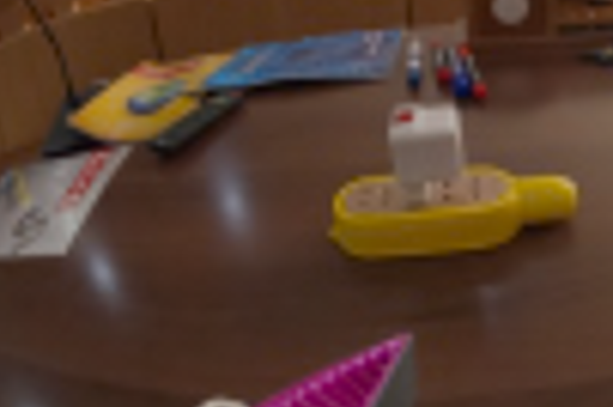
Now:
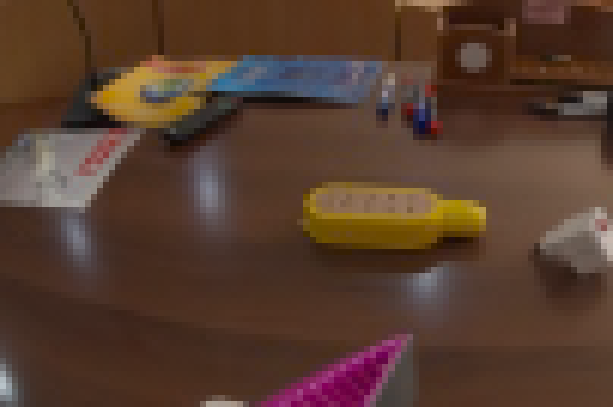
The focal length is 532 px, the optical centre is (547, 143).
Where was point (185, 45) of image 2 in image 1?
[182, 52]
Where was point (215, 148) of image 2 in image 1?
[218, 154]
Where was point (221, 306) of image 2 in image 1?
[240, 361]
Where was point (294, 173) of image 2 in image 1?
[315, 168]
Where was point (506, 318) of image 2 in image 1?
out of view
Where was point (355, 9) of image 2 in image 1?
out of view
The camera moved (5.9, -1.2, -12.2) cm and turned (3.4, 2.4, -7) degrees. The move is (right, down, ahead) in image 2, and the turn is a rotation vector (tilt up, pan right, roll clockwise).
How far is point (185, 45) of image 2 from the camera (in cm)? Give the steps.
In image 1: (182, 52)
Lens distortion: too large to triangulate
Depth ≈ 243.8 cm
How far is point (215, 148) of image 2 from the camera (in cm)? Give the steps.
In image 1: (218, 154)
Lens distortion: too large to triangulate
Depth ≈ 61.2 cm
